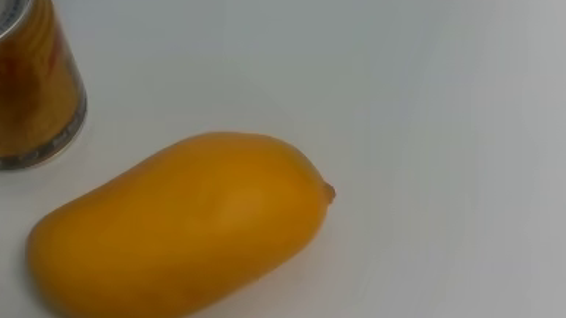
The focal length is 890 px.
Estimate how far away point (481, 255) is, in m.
0.393
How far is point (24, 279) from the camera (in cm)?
38.7
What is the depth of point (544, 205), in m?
0.406
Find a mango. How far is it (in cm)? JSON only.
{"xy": [202, 219], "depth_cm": 34.6}
